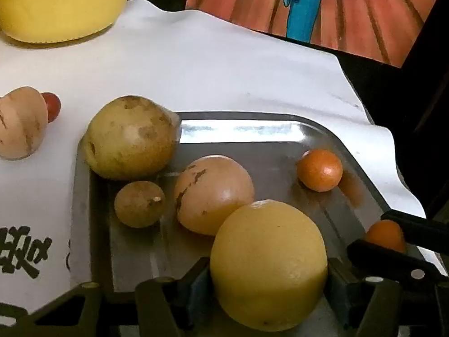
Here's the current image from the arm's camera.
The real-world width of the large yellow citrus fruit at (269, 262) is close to 4.7 cm.
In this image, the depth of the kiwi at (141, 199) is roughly 17.1 cm.
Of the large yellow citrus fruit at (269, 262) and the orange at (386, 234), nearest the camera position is the large yellow citrus fruit.
